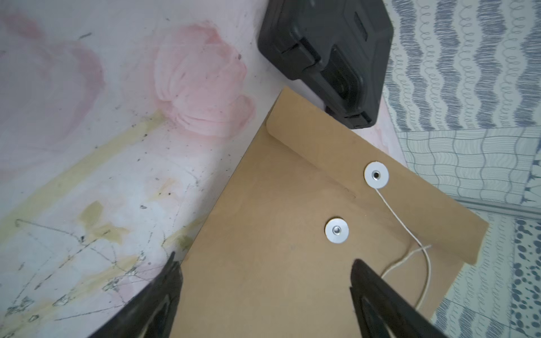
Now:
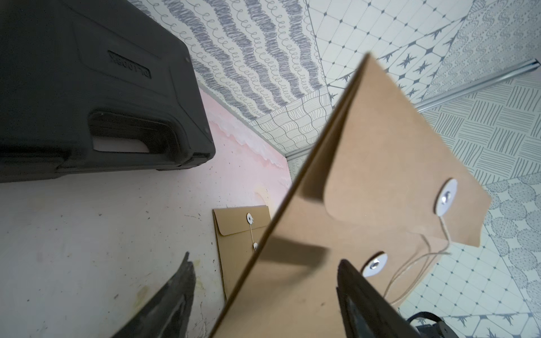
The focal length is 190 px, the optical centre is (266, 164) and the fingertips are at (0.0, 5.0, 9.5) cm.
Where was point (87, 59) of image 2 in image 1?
[345, 12]
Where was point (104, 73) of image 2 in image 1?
[348, 25]
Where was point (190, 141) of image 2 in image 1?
[365, 101]
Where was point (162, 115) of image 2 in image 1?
[360, 71]
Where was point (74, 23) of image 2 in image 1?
out of view
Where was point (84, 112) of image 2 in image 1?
[332, 42]
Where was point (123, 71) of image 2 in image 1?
[356, 28]
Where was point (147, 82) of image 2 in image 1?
[363, 42]
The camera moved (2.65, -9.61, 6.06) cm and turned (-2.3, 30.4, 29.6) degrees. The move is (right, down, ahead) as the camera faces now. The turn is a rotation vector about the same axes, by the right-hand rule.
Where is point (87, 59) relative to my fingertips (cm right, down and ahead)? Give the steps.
In image 1: (345, 12)
Lens distortion: small, but non-square pixels can throw off triangulation
Estimated depth ≈ 16.1 cm
Right of the camera ≈ -15.2 cm
Down from the camera ≈ -8.4 cm
From the fingertips = (right, down, depth) − fingertips = (-15.2, -8.4, 16.1) − (0.0, 5.0, 9.5) = (-15.2, -13.4, 6.6) cm
Between the fingers? no
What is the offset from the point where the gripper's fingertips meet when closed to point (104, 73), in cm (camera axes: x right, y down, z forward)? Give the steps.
In image 1: (348, 25)
Lens distortion: small, but non-square pixels can throw off triangulation
Estimated depth ≈ 17.1 cm
Right of the camera ≈ -14.6 cm
Down from the camera ≈ -7.6 cm
From the fingertips = (right, down, depth) − fingertips = (-14.6, -7.6, 17.1) − (0.0, 5.0, 9.5) = (-14.6, -12.6, 7.6) cm
Between the fingers? no
